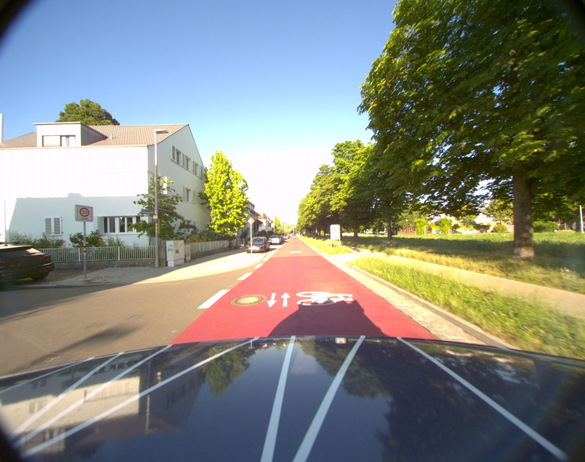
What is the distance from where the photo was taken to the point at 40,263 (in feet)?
27.1

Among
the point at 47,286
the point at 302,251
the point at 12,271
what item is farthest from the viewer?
the point at 302,251

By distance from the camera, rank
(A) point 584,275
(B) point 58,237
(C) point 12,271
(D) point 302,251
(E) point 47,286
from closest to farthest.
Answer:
(A) point 584,275, (C) point 12,271, (E) point 47,286, (B) point 58,237, (D) point 302,251

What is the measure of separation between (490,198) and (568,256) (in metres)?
4.03

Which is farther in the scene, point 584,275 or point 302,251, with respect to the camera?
point 302,251

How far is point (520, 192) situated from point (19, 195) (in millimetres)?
26960

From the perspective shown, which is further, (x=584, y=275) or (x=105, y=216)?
(x=105, y=216)

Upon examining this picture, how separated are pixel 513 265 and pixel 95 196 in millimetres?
22043

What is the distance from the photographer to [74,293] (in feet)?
24.4

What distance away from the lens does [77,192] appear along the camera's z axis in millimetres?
13405

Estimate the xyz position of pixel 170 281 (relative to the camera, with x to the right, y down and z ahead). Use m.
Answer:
(-5.12, 2.02, 8.55)

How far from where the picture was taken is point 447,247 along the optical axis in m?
16.3

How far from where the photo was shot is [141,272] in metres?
10.3

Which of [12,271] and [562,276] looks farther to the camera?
[12,271]

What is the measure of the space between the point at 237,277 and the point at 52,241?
1421 cm

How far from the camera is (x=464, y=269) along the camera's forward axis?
8.01 metres

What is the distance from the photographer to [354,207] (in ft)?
83.1

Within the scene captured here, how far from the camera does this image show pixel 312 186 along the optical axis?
1946 inches

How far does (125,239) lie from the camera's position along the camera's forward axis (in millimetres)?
13446

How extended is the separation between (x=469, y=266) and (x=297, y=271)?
23.3ft

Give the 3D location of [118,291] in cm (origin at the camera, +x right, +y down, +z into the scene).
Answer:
(-633, 209, 742)

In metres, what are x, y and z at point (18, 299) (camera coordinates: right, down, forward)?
(-8.83, 2.13, 6.60)

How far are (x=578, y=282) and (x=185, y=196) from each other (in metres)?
22.2
